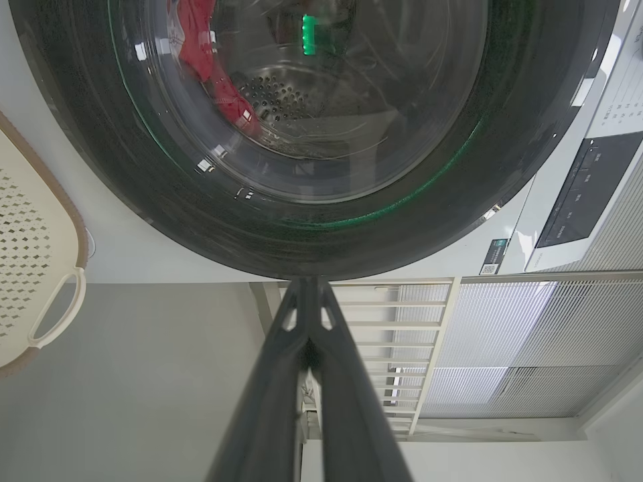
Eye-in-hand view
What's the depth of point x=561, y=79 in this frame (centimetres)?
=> 29 centimetres
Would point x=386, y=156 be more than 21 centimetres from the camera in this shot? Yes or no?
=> yes
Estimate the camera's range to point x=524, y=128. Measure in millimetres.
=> 323 millimetres
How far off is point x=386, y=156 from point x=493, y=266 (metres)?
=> 0.24 metres
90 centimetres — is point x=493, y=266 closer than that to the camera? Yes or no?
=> yes
